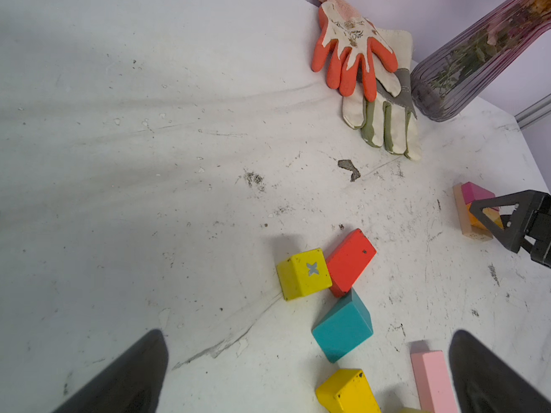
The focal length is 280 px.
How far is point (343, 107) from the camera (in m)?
0.36
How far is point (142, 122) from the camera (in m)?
0.23
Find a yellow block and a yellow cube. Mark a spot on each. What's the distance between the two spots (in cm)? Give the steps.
Yellow block: pixel (344, 395), depth ≈ 19.3 cm
Yellow cube: pixel (303, 271), depth ≈ 21.5 cm
Offset across the image ≈ 7.9 cm
Depth offset = 21.5 - 19.3 = 2.2 cm
Total distance = √(offset across the image² + depth offset²) = √(7.9² + 2.2²) = 8.2 cm
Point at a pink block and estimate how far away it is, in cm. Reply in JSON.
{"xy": [434, 384], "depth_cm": 25.2}
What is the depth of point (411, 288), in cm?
30.4
